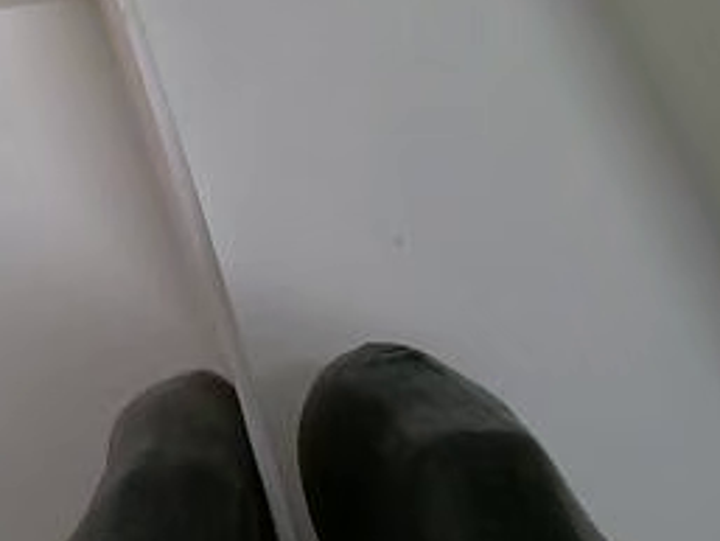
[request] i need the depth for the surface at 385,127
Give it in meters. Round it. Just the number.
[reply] 0.12
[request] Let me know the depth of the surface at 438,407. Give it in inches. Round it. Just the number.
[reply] 3
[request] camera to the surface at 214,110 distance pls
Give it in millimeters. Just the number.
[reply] 121
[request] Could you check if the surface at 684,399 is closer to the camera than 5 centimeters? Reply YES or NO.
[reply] NO
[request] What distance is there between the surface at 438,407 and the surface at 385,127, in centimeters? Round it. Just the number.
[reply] 4
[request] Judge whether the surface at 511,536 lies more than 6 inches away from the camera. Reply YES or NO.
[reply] NO
